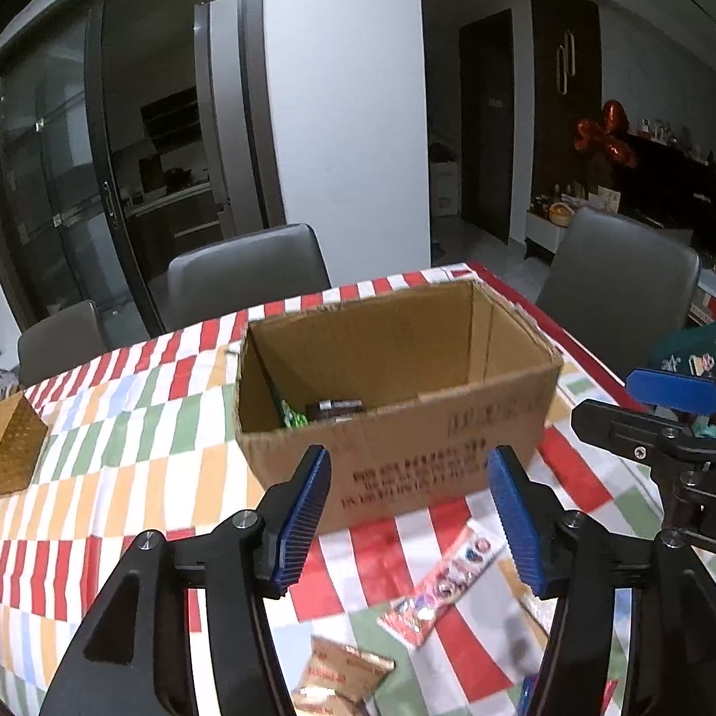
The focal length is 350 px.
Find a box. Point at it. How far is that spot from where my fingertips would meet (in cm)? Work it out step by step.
Where the fingertips would meet: pixel (408, 454), depth: about 13.1 cm
Box: pixel (452, 375), depth: about 40.8 cm
Forward = object depth - fingertip depth = 40.8 - 13.1 = 27.7 cm
Right of the fingertips: about 5.1 cm
Down from the fingertips: about -2.1 cm
Straight-line distance = sqrt(forward^2 + right^2 + down^2) = sqrt(27.7^2 + 5.1^2 + (-2.1)^2) = 28.2 cm
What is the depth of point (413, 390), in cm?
40.3
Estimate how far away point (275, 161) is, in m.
1.065
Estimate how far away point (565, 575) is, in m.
0.062
